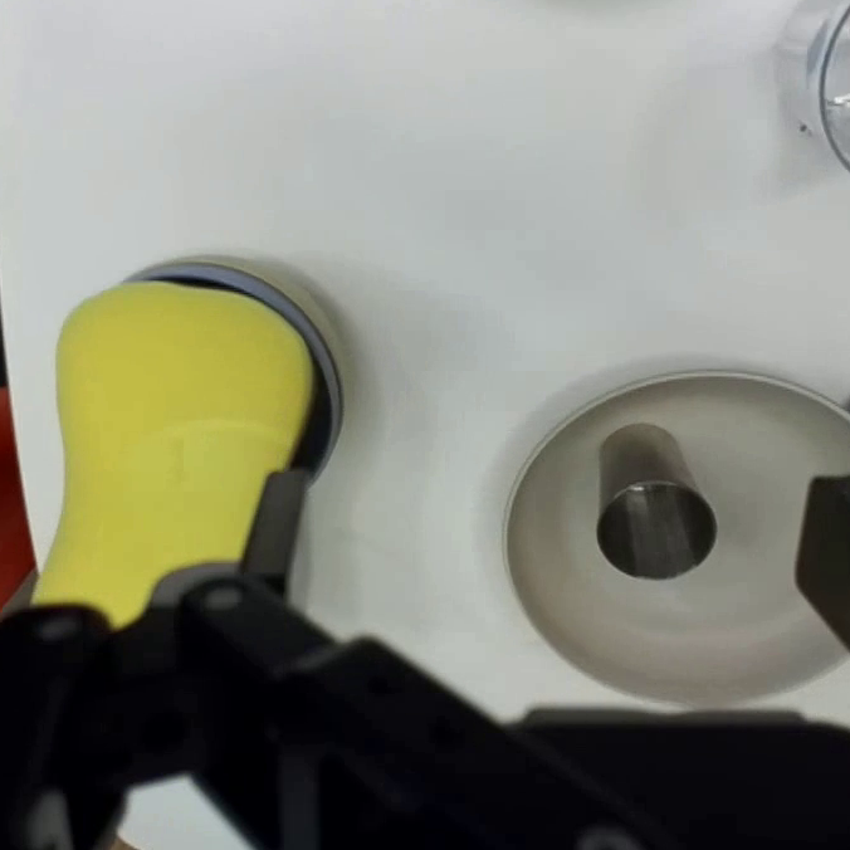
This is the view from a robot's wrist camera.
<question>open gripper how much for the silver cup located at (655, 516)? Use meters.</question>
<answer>0.054 m</answer>
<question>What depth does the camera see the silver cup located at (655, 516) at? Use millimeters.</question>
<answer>471 mm</answer>
